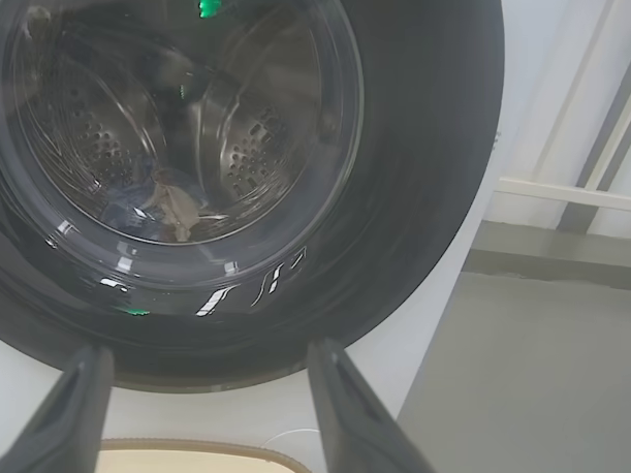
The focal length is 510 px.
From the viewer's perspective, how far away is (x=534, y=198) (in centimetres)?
180.4

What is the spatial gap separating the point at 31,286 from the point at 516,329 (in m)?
1.134

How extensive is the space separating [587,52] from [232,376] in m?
1.455

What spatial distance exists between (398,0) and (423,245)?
185mm

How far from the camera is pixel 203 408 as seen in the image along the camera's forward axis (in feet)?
1.759

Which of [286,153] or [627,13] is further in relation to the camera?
[627,13]

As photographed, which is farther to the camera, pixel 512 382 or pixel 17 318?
pixel 512 382

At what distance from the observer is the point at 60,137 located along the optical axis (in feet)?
1.349

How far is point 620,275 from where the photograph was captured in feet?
5.503

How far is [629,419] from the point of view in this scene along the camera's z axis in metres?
1.023

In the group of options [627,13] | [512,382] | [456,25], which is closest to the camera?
[456,25]

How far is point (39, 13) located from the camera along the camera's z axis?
0.367 meters

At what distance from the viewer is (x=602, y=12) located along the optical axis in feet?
5.026

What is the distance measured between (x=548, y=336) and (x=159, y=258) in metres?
1.084

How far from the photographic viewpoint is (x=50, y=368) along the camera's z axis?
0.474 meters

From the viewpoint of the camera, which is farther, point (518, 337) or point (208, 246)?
point (518, 337)

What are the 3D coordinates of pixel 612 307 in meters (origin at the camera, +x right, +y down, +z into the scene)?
(0.822, 0.206, 1.531)

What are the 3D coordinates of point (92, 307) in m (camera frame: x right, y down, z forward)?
(-0.198, 0.063, 0.426)

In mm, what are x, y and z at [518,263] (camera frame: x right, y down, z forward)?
(585, 89, 1581)

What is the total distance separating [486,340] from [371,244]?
836 mm

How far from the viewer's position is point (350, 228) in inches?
17.58

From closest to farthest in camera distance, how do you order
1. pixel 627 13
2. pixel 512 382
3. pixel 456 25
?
pixel 456 25 < pixel 512 382 < pixel 627 13

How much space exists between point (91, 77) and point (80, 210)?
114 millimetres
